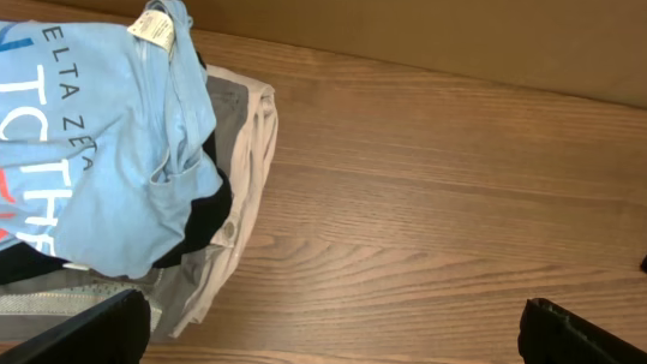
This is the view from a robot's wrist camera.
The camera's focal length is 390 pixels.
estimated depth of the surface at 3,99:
29.6 cm
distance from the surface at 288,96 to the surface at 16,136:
28.7 cm
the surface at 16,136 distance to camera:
29.5 cm
